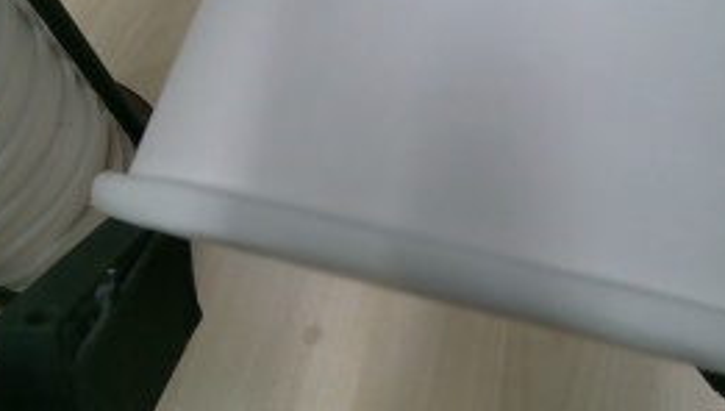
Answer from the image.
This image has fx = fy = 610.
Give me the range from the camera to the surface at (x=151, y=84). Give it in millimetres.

249 millimetres

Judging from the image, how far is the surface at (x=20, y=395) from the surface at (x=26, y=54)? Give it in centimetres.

10.9 centimetres

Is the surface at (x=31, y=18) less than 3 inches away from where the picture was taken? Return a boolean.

False

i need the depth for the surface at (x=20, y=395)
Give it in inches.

2.6 inches

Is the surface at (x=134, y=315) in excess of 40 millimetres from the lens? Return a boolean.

True

